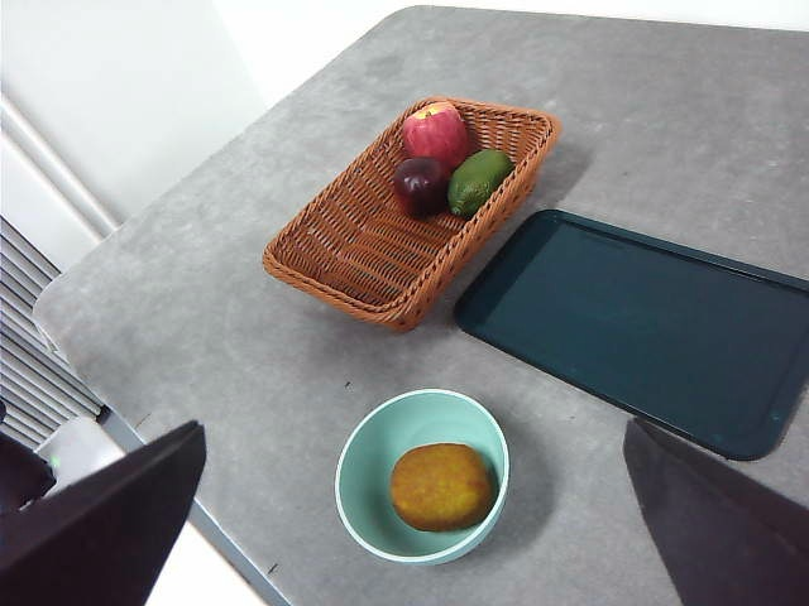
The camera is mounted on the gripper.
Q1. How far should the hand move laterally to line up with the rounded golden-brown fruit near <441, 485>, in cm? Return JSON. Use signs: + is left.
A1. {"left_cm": -1.8}

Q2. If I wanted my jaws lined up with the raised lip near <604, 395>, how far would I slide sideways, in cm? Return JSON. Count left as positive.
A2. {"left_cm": -14.3}

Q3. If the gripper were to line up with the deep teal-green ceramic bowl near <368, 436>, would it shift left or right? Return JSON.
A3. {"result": "left"}

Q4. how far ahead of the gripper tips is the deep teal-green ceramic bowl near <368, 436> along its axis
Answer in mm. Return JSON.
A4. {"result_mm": 257}

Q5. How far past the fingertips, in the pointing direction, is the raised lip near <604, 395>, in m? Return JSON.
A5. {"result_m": 0.273}

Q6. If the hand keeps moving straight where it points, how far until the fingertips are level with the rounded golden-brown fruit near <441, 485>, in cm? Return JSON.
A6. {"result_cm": 21.0}

